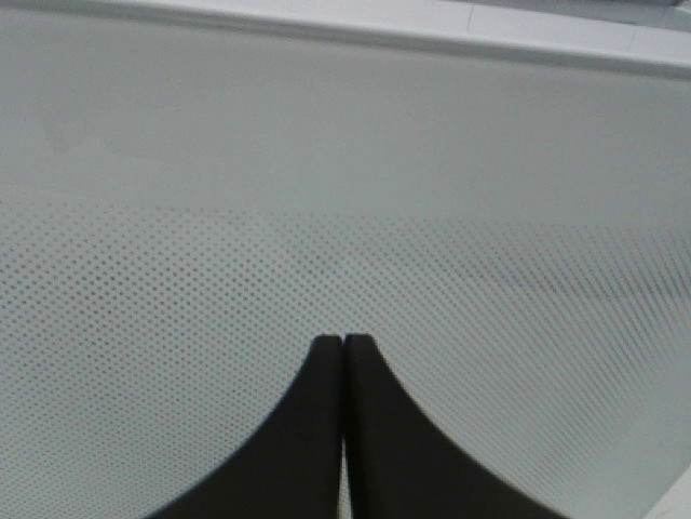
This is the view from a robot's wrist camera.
> Estimate the extra distance from the camera to the spot at [76, 457] compared with the spot at [258, 453]. Use m.
0.207 m
> Estimate the extra distance from the camera to the spot at [625, 388] compared with the spot at [412, 293]. Use m.
0.044 m
> Estimate the extra distance from the camera to the spot at [21, 455] compared with the spot at [398, 430]. Use m.
0.196 m
> Guess how far the spot at [144, 448] is from the lens. Use m.
0.283 m
> How far apart are the spot at [76, 457] and the spot at [258, 453] in real space, point to point? Use m.
0.258 m
